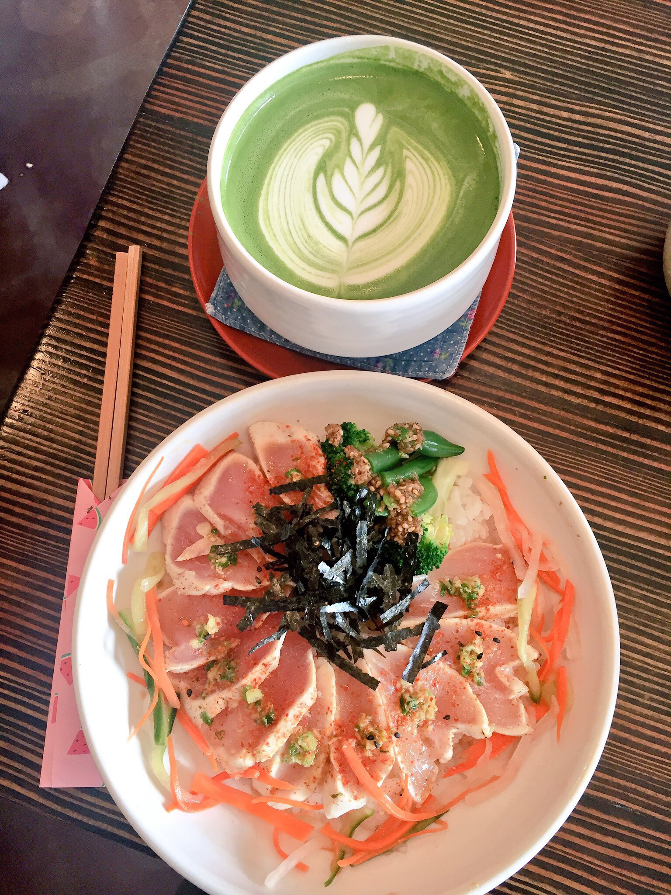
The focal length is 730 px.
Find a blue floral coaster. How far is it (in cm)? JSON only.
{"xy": [399, 364], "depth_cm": 29.5}
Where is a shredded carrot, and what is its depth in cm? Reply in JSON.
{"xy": [517, 520], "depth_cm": 29.9}
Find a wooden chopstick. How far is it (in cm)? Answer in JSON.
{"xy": [124, 370], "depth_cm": 32.4}
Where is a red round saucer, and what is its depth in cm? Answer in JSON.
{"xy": [304, 362], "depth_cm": 30.3}
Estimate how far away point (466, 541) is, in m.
0.31
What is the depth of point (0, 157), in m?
0.42
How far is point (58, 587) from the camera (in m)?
0.32
